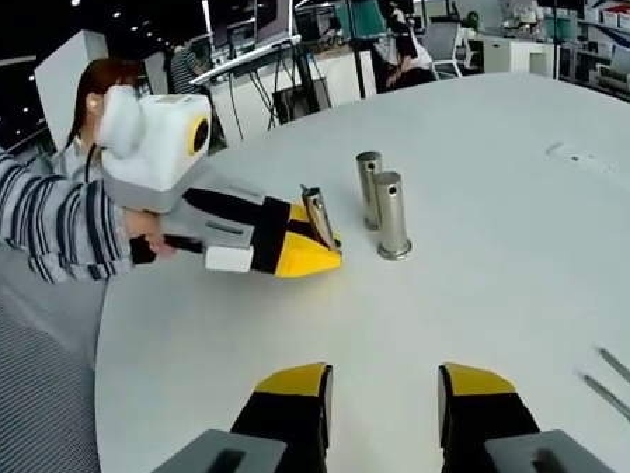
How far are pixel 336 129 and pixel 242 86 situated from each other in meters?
1.69

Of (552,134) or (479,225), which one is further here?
(552,134)

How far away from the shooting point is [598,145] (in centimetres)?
27.4

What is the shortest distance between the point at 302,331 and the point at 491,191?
0.729 feet

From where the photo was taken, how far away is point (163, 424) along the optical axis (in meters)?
0.16

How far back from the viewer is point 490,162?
29.7 centimetres

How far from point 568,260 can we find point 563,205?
0.258 ft

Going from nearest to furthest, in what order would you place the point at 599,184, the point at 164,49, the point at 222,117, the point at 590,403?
the point at 590,403
the point at 599,184
the point at 222,117
the point at 164,49

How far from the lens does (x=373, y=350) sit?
0.17m

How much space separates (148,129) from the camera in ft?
0.49

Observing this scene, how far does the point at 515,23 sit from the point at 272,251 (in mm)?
4899

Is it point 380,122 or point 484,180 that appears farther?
point 380,122

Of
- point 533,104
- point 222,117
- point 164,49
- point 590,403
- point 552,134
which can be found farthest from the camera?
point 164,49

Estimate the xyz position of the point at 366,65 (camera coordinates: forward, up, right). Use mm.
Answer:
(1878, 1243, 329)

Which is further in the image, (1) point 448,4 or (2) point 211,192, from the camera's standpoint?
(1) point 448,4

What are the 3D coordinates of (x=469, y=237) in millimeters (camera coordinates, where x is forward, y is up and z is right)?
(216, -1, 123)

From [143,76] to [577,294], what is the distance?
5.68 m

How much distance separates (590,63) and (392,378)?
538.0 cm

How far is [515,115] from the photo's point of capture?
401 mm

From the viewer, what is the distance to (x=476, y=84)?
0.60m

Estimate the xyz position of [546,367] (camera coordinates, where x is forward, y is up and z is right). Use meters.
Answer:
(0.118, -0.076, 0.127)

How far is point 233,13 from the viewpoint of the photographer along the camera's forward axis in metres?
3.57

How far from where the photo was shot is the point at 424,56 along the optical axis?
2.00 m
